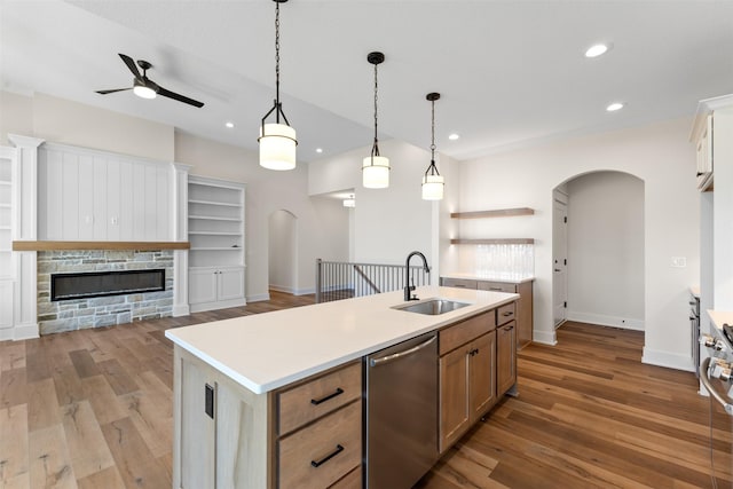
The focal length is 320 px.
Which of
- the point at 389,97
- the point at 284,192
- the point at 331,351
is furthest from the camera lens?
the point at 284,192

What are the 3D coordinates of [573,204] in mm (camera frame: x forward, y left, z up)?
(5418, -3518, 682)

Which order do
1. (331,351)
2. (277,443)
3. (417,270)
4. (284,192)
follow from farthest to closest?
(284,192)
(417,270)
(331,351)
(277,443)

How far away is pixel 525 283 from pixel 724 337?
2.67 m

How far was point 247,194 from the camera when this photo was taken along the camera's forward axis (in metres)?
7.20

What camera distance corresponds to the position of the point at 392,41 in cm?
231

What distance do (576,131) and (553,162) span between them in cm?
46

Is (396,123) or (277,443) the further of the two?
(396,123)

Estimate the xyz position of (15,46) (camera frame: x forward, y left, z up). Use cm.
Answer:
(347, 382, 216)

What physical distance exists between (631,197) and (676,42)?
3.30 meters

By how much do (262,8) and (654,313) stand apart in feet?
16.0

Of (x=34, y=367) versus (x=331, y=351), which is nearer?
(x=331, y=351)

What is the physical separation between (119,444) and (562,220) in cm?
601

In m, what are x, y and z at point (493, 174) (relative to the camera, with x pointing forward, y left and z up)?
(4.98, -1.98, 1.09)

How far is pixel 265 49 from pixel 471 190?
3.80 meters

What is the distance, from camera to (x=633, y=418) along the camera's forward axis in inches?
98.5

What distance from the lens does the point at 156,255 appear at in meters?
5.64

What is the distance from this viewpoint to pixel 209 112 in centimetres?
511

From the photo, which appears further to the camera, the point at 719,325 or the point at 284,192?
the point at 284,192

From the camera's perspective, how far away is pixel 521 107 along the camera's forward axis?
11.2 ft

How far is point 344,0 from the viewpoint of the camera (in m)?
1.91

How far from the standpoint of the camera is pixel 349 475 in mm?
1324

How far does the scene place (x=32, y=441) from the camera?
7.02 feet
